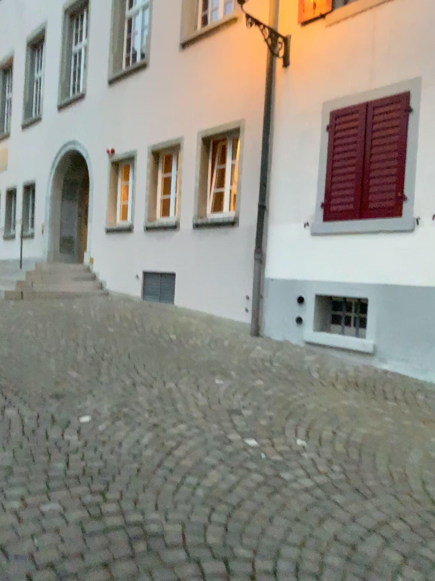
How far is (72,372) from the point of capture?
4.85m

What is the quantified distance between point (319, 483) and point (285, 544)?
2.28 feet

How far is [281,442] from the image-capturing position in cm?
343

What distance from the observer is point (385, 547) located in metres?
2.27

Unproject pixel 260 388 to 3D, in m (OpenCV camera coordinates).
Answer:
(0.43, 1.02, 4.72)

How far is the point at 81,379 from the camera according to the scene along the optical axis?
464 centimetres

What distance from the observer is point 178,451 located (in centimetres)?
315

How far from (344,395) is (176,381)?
1640mm

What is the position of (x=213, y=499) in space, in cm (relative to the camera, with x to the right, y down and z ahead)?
(-2, 115, 257)

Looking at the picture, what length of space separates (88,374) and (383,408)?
2.83 m

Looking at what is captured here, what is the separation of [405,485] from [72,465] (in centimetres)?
199

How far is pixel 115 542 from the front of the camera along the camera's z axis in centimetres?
212

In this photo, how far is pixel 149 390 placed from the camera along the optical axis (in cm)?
443

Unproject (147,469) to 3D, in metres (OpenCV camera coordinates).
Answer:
(-0.41, 1.10, 2.85)

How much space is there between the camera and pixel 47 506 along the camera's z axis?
236 cm

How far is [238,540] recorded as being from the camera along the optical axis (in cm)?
222
